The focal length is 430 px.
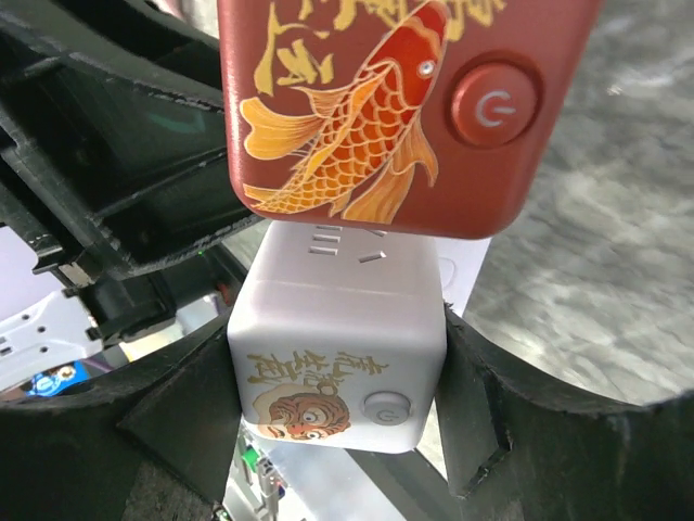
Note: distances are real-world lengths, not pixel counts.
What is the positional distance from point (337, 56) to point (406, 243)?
0.217 ft

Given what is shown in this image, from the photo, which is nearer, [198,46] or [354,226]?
[354,226]

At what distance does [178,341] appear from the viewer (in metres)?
0.11

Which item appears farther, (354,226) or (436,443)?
(436,443)

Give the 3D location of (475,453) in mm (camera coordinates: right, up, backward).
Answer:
(24, -39, -85)

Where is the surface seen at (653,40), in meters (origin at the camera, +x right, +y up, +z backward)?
(0.087, 0.064, -0.123)

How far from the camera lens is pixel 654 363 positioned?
164 millimetres

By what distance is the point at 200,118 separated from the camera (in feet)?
0.40

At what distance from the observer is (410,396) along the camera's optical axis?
0.367 ft

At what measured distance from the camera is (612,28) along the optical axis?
129mm

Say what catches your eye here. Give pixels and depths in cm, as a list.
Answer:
- red cube plug (380, 109): 7.0 cm
- white cube plug (336, 326): 10.3 cm

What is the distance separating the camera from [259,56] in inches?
2.63

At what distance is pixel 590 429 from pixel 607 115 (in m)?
0.13

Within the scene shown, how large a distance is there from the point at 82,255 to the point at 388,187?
0.11 meters

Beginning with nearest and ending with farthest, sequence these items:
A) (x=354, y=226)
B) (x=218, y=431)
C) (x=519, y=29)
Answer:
(x=519, y=29) → (x=354, y=226) → (x=218, y=431)

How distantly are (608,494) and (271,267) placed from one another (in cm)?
8.9

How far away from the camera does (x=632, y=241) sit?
15.1 cm

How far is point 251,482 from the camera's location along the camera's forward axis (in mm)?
982
